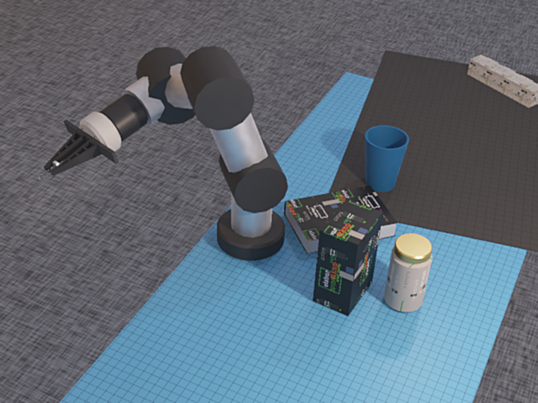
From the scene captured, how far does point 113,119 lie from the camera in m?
1.274

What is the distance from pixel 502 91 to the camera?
1.902 meters

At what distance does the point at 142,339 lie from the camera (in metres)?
1.264

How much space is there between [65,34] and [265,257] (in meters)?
2.262

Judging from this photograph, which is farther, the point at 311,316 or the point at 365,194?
the point at 365,194

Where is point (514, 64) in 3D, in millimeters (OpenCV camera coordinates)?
(988, -554, 3320)

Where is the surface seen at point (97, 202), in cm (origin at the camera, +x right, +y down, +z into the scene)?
(-52.3, 0.4, 250.5)

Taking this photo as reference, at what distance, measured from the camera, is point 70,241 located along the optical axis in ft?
7.739

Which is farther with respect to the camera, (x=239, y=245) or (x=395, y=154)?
(x=395, y=154)

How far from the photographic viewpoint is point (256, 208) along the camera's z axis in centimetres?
135.5

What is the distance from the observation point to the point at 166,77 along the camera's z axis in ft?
4.220

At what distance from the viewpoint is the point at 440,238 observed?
4.864ft

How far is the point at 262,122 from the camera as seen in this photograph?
289.8 centimetres

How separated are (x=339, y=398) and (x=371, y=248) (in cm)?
24.5

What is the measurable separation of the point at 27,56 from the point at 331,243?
2306 millimetres

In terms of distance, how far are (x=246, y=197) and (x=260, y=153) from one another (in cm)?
7.6

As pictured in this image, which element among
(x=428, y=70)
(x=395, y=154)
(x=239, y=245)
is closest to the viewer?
(x=239, y=245)
